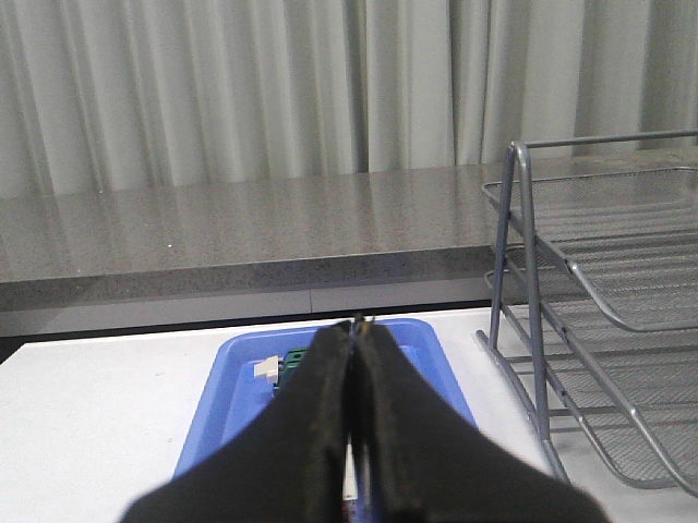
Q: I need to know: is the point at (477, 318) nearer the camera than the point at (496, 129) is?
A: Yes.
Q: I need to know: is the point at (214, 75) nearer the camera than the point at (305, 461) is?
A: No.
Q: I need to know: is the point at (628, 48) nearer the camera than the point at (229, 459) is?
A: No.
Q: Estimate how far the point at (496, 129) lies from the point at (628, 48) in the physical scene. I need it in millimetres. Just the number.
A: 335
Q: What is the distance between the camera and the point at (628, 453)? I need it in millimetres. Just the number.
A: 462
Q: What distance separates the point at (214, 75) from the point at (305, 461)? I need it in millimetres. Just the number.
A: 1270
